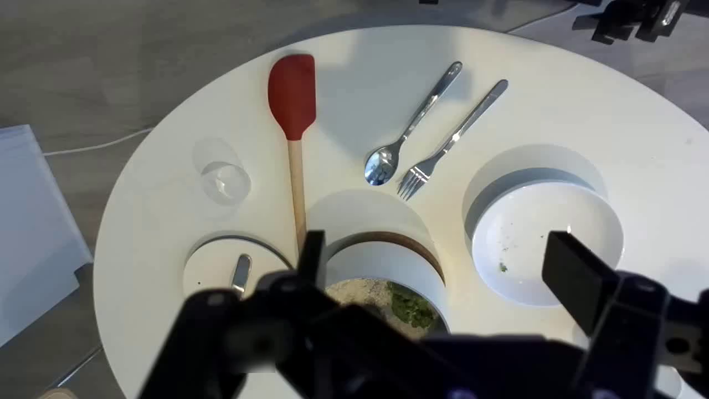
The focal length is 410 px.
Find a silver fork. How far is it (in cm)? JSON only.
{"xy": [417, 176], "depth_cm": 55.2}
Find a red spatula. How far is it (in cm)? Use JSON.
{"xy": [291, 78], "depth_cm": 51.1}
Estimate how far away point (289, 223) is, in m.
0.616
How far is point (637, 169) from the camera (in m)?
0.506
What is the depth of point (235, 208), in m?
0.620
